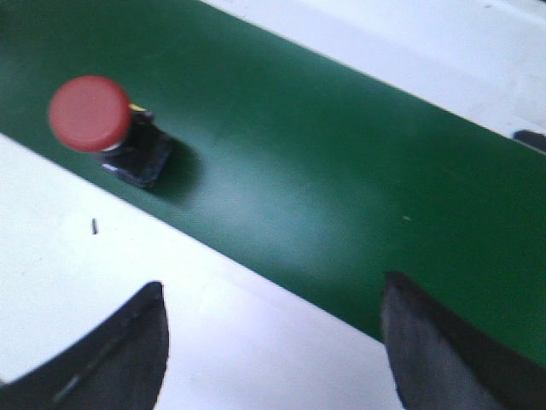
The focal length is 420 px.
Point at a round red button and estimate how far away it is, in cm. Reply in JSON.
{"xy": [90, 111], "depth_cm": 18.2}
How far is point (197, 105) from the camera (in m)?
0.275
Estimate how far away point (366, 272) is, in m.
0.248
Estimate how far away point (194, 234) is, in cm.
25.8
